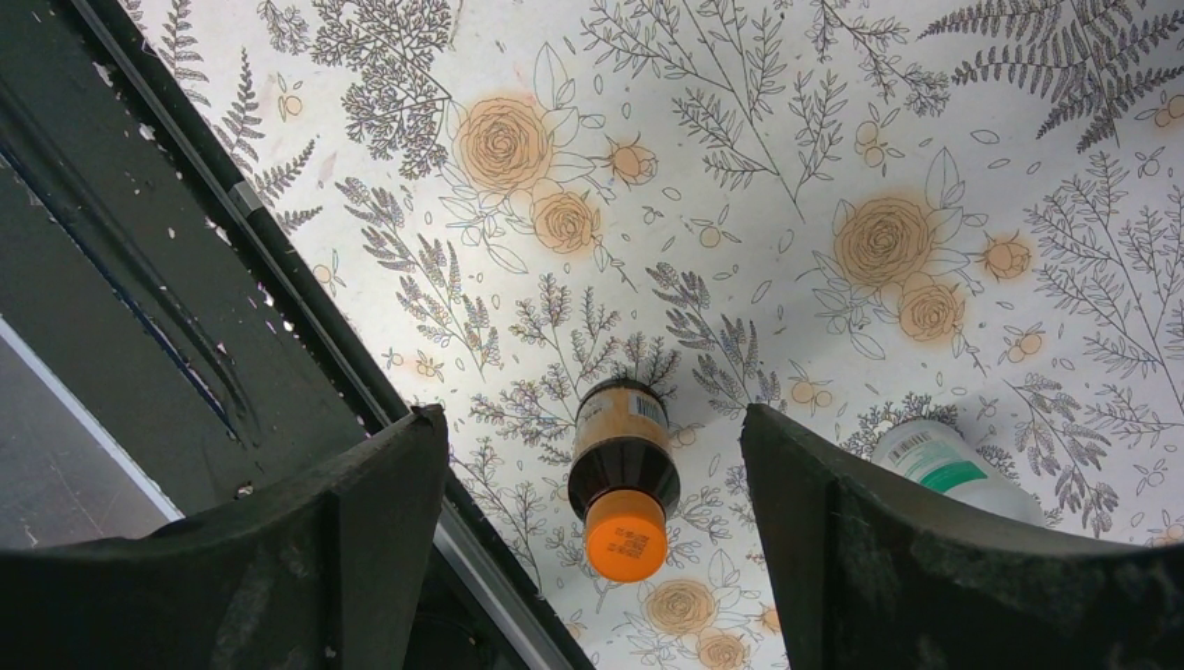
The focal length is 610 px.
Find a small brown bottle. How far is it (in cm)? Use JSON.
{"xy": [623, 480], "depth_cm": 22.0}
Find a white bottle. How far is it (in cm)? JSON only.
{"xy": [923, 452], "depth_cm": 27.1}
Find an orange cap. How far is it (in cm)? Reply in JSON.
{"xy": [627, 517], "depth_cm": 20.4}
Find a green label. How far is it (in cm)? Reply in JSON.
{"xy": [955, 473], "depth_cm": 25.0}
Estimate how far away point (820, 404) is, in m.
0.29
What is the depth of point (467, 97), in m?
0.25
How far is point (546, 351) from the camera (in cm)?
28.8
